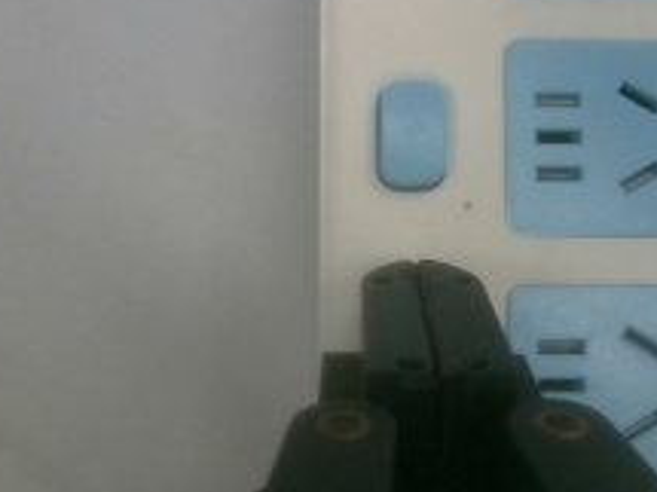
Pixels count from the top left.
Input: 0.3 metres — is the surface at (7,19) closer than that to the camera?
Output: Yes.
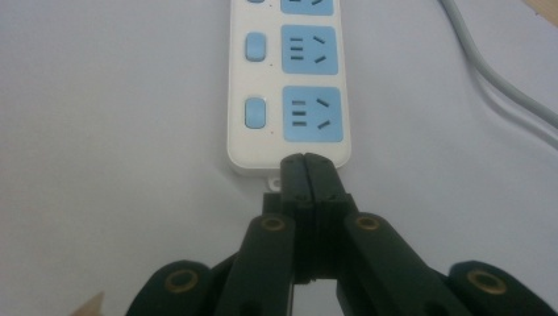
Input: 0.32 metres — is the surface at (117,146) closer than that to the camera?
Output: Yes.
